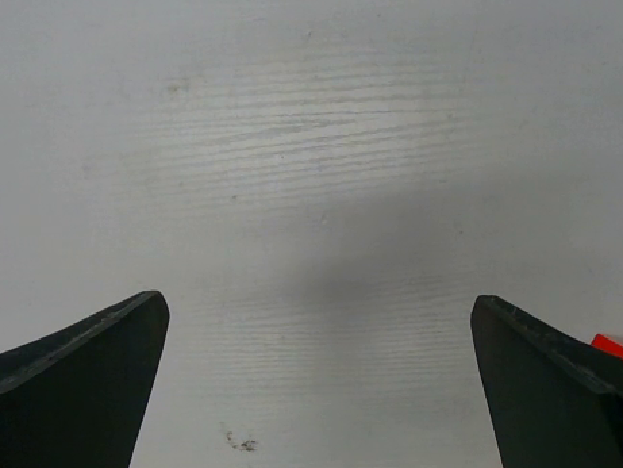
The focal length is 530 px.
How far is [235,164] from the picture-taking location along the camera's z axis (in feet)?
0.860

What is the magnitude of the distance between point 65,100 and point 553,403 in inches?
10.17

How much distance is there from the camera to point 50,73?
0.871 feet

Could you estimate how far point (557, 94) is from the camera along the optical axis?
24.5 cm

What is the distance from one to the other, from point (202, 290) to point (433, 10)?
17.6 cm

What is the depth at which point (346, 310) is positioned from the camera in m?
0.265

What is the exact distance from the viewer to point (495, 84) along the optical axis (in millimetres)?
247

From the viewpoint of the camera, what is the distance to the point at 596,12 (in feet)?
0.786

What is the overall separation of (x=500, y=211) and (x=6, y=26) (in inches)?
10.15

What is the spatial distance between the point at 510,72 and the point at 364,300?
0.427 feet

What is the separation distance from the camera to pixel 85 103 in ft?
0.871

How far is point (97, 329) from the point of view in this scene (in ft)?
0.374

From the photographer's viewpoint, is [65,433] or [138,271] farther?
[138,271]

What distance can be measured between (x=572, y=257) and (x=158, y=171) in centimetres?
20.8

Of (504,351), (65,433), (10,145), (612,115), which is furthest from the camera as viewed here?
(10,145)

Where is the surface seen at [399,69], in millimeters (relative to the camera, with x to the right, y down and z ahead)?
(42, -78, 250)

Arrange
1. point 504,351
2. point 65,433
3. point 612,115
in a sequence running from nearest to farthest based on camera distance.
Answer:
1. point 65,433
2. point 504,351
3. point 612,115

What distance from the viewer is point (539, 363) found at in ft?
0.321

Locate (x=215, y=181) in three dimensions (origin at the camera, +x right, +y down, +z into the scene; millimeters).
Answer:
(-47, -26, 264)

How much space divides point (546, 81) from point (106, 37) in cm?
21.2

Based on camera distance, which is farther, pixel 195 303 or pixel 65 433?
pixel 195 303

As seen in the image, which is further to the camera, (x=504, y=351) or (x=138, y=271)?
(x=138, y=271)

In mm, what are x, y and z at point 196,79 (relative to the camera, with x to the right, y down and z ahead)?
(-55, -75, 259)
